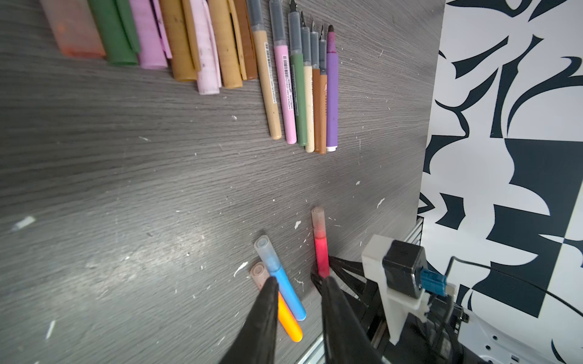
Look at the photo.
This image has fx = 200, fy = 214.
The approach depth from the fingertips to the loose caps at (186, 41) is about 8 centimeters.
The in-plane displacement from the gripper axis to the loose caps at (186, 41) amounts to 7 centimeters to the left and 10 centimeters up.
